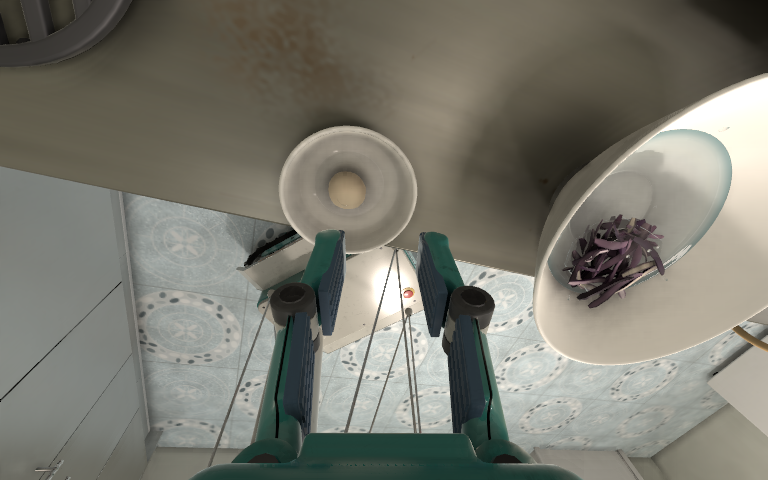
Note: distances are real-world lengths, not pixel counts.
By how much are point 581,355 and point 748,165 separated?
0.513 ft

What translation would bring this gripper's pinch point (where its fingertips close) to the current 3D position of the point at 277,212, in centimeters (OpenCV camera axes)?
(-7.6, -3.3, 7.8)

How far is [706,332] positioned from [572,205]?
0.177m

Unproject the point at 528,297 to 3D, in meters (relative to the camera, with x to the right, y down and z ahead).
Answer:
(0.690, 0.275, 1.407)

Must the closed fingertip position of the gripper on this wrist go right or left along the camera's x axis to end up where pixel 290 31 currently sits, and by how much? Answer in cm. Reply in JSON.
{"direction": "left", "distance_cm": 5.0}

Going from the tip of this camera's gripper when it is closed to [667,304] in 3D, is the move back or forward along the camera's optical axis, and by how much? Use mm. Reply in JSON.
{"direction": "forward", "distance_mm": 89}

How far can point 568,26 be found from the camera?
0.176 metres

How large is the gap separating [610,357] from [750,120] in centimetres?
16.3

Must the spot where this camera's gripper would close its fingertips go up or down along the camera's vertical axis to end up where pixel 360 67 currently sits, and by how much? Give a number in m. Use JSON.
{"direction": "up", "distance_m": 0.115}

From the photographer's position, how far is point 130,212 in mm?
977

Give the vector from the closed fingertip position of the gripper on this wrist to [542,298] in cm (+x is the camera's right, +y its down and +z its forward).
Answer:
(10.3, 2.5, 5.5)

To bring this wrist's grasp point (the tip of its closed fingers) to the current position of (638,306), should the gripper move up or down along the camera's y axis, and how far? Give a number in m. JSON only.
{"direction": "down", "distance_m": 0.038}

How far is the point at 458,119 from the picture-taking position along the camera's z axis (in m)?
0.196

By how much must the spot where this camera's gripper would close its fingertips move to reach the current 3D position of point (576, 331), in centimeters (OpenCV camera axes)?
(14.1, 5.3, 7.9)

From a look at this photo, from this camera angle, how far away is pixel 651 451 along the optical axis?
257.2 cm

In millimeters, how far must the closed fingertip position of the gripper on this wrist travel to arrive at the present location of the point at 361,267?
804

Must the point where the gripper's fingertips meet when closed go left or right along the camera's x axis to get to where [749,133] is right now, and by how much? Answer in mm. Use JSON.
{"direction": "right", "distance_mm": 208}

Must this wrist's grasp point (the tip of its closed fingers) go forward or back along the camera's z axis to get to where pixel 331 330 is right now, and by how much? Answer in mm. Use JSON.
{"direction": "back", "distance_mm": 21}

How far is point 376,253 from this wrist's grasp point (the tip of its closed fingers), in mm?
779

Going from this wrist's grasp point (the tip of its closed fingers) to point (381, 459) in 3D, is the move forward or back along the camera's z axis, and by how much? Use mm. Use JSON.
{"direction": "back", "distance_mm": 84}
